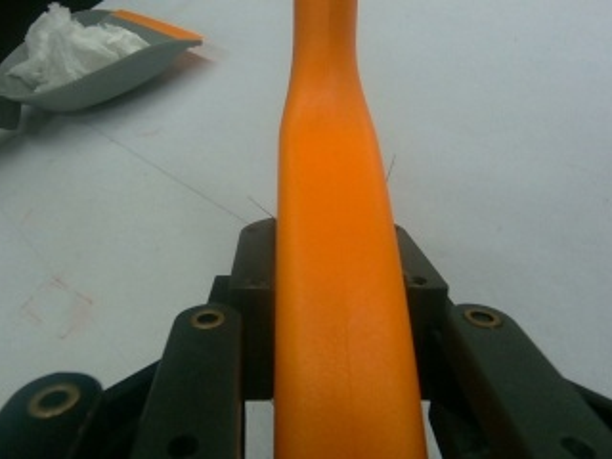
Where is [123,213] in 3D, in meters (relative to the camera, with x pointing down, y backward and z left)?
(-0.010, -0.256, 0.116)

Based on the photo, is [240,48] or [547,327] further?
[240,48]

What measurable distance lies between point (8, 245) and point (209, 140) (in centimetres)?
15.0

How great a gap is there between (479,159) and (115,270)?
206 mm

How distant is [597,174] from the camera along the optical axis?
20.0 centimetres

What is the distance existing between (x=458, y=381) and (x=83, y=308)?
20.7 centimetres

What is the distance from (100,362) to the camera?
19.5 cm

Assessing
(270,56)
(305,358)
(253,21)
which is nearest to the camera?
(305,358)

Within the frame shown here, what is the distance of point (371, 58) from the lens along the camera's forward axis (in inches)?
11.64

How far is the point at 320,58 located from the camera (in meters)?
0.107

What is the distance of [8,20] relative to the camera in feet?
1.580

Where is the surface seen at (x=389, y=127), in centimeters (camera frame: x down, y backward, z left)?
(-6.1, -25.0, -4.9)

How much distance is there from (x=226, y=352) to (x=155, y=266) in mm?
176

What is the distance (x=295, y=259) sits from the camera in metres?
0.079

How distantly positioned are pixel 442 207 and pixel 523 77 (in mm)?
108

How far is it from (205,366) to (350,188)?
46mm

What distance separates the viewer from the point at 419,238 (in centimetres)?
19.9

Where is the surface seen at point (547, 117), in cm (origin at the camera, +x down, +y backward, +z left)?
(-6.0, -22.8, -12.8)

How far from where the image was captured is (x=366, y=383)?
66 mm

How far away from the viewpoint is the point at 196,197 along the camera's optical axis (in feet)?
0.822

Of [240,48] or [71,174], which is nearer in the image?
[71,174]

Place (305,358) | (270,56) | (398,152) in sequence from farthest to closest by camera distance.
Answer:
(270,56)
(398,152)
(305,358)

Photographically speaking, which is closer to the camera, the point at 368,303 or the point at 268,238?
the point at 368,303
